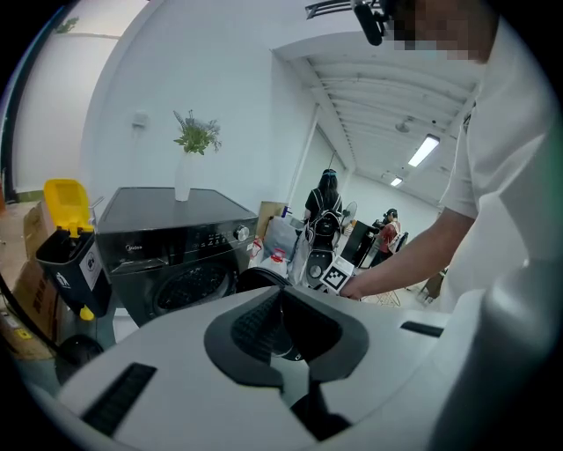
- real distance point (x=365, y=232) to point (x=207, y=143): 121 inches
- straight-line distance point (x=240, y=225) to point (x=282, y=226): 50 inches
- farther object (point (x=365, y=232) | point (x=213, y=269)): point (x=365, y=232)
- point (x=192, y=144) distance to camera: 17 inches
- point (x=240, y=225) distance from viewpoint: 21 inches
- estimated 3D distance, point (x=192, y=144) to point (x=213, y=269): 20 inches
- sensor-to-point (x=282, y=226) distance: 70 inches
